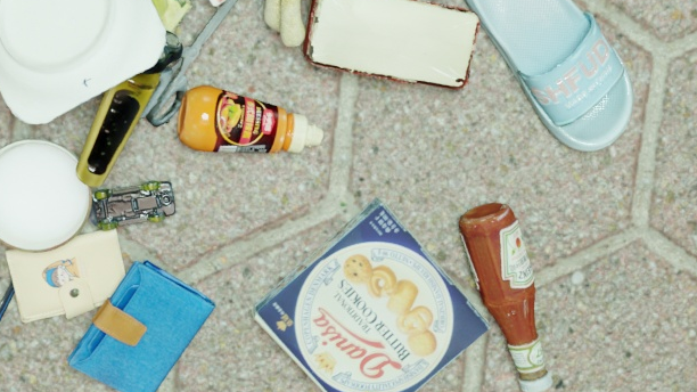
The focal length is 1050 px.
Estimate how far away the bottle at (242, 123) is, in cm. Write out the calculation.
Edges: (180, 108), (320, 143)
Physical size ≈ 14.8 cm
Apparent size = sqrt((320 - 180)^2 + (143 - 108)^2) = 144 px
Distance from the camera = focal length * physical size / apparent size = 1050 * 14.8 / 144 = 107.9 cm
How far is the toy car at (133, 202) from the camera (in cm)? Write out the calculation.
Edges: (91, 211), (174, 198)
Physical size ≈ 8.7 cm
Apparent size = sqrt((174 - 91)^2 + (211 - 198)^2) = 84 px
Distance from the camera = focal length * physical size / apparent size = 1050 * 8.7 / 84 = 108.8 cm
